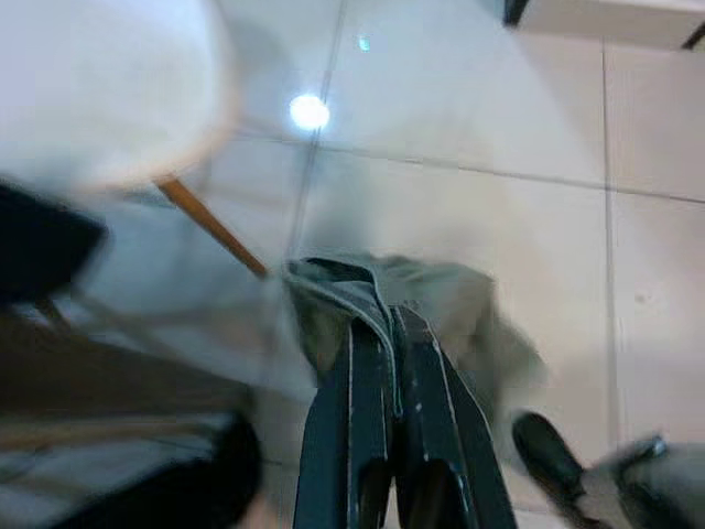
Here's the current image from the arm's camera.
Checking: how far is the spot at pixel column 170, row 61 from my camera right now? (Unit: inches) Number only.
18.5
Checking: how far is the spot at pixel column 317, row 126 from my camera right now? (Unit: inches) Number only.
35.3
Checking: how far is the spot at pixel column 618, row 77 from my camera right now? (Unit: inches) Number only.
36.9
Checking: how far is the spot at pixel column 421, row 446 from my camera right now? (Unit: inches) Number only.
2.6
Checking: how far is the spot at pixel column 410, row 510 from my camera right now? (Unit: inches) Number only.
2.7
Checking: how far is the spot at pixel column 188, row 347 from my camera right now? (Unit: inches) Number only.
32.4
